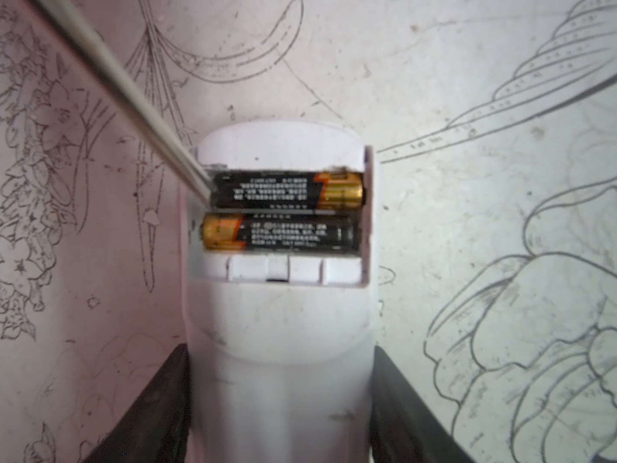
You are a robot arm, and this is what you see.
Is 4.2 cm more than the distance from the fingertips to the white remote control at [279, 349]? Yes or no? yes
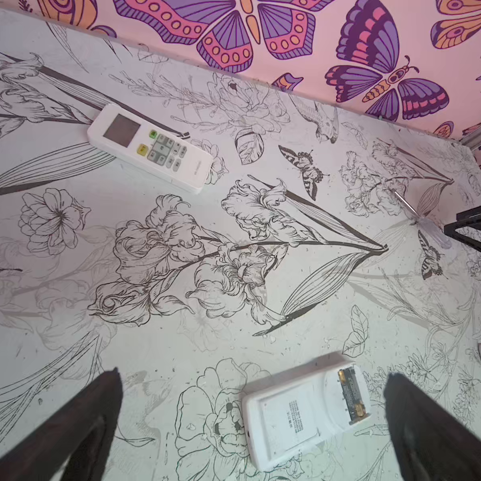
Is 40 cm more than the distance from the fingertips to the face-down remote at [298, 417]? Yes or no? yes
